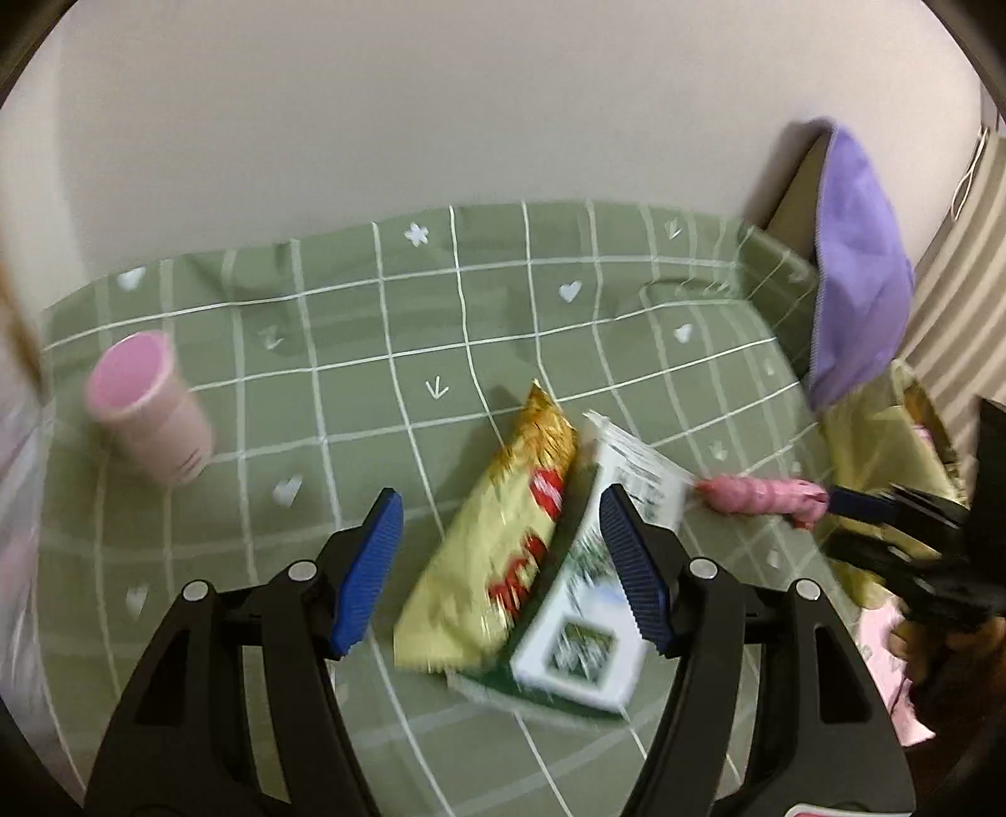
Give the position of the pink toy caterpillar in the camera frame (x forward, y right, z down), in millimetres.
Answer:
230, 241, 78
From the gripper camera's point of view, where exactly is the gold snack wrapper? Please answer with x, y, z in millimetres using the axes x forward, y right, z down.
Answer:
128, -15, 79
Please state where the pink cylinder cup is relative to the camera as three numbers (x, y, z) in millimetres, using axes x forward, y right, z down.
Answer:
133, -150, 18
